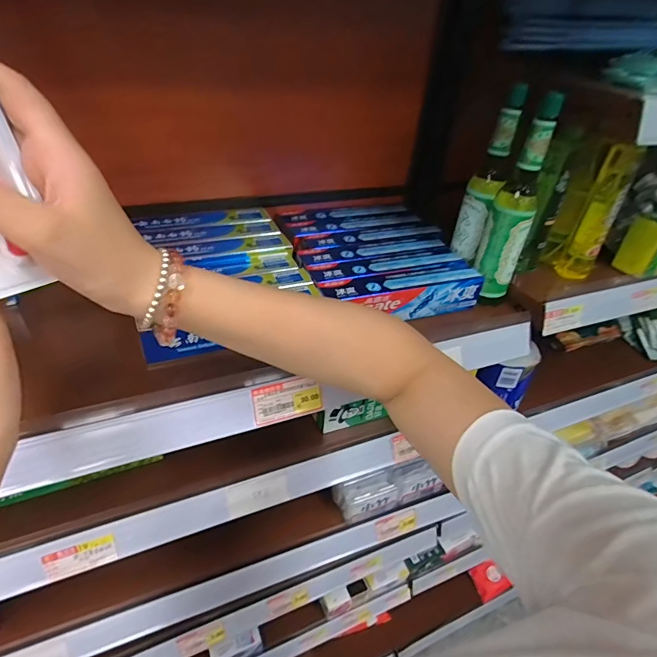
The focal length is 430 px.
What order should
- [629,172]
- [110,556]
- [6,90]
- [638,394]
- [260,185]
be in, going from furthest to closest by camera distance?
[638,394] → [260,185] → [629,172] → [110,556] → [6,90]

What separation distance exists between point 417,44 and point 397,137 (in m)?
0.116

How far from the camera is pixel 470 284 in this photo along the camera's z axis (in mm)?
527

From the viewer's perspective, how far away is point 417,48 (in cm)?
55.0

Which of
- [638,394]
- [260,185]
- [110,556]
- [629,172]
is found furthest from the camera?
[638,394]

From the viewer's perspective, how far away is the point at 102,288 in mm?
230

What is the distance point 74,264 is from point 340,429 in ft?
1.367

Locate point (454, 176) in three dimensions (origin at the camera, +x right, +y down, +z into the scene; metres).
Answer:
(0.191, -0.230, 0.654)

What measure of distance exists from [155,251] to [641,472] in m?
1.720

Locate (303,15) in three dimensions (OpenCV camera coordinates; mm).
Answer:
(-29, -363, 500)

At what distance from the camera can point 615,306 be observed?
0.595m

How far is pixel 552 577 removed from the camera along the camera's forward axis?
0.772 ft

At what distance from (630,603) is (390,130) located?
59.1 cm

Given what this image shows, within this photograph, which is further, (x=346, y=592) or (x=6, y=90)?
(x=346, y=592)

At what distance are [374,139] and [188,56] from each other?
261 mm

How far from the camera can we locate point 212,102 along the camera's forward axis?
0.538 metres

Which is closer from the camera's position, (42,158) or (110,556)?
(42,158)

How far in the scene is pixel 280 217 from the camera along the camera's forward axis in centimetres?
61.4

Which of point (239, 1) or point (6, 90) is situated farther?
point (239, 1)

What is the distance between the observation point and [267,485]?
0.506 m

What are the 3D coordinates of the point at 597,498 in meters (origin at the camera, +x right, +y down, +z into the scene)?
(0.143, 0.090, 0.229)

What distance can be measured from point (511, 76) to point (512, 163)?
0.132 m

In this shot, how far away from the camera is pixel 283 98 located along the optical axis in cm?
55.9
